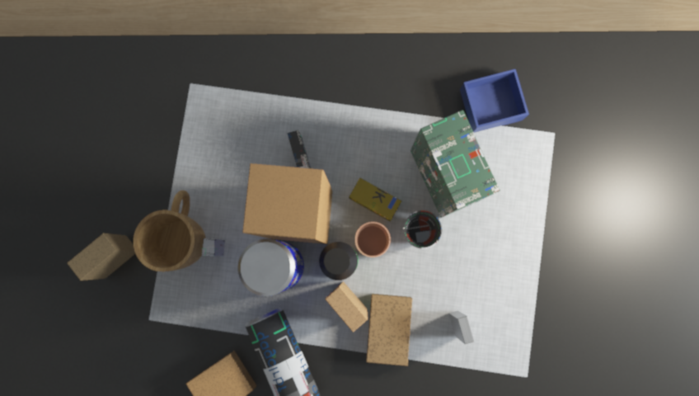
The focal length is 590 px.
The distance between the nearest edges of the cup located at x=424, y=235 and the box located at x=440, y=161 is 10 millimeters.
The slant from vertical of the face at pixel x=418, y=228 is 90 deg.
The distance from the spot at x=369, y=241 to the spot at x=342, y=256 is 125 millimeters.
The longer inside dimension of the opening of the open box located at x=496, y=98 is 65 millimeters.
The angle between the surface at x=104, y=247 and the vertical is 90 deg.
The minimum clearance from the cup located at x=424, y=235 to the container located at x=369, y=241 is 18 millimeters.
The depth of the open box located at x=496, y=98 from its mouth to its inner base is 31 millimeters.
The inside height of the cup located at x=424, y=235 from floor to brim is 46 millimeters.
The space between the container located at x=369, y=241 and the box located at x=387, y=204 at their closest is 13 millimeters.
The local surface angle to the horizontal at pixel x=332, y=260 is 0 deg.
